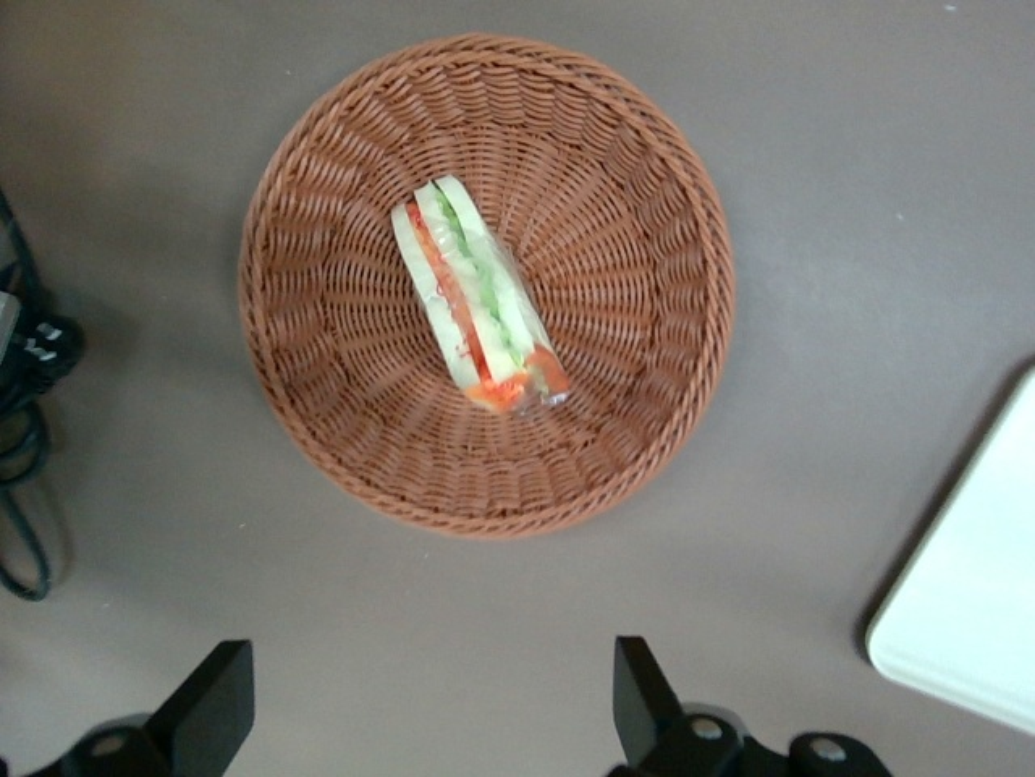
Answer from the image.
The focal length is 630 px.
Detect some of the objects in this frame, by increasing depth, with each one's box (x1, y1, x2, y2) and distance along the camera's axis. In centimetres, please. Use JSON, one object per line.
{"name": "wrapped sandwich", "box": [391, 176, 569, 413], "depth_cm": 30.6}
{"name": "brown wicker basket", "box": [239, 34, 734, 537], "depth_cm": 39.3}
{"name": "white tray", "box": [867, 372, 1035, 733], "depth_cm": 45.8}

